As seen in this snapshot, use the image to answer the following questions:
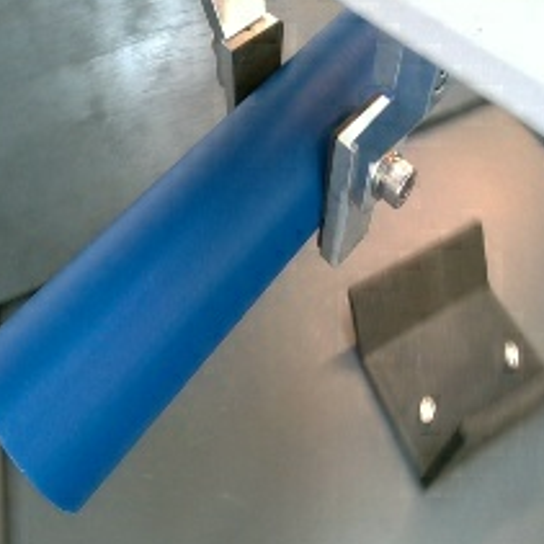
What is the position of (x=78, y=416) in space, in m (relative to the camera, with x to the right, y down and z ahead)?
(-0.045, 0.025, 0.094)

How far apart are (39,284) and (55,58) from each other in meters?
0.136

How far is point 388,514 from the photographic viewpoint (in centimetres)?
25.5

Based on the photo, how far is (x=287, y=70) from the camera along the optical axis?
0.455 ft

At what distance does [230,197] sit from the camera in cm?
11.6

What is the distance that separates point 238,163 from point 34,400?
70 millimetres

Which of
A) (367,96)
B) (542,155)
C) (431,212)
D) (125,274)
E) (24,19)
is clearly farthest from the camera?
(542,155)

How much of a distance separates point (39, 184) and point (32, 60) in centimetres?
7.1

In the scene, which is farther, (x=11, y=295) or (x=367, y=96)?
(x=11, y=295)

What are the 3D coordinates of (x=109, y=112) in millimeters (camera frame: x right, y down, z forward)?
(-133, -98, 328)

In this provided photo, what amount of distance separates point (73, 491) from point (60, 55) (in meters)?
0.299

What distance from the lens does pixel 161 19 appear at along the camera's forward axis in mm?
335

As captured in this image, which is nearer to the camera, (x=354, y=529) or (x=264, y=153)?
(x=264, y=153)

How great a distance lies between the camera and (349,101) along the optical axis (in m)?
0.137

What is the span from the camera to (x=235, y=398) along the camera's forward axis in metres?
0.290

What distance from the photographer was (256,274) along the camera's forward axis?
12.1 centimetres

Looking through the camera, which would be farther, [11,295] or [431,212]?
[431,212]

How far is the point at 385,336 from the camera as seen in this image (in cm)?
30.0

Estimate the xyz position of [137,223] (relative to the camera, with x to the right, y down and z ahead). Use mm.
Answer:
(-37, -10, 111)

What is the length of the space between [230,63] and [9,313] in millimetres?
281

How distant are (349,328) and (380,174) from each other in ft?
0.679

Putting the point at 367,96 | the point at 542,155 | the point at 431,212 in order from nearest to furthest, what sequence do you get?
1. the point at 367,96
2. the point at 431,212
3. the point at 542,155

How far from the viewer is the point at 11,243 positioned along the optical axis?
317 millimetres
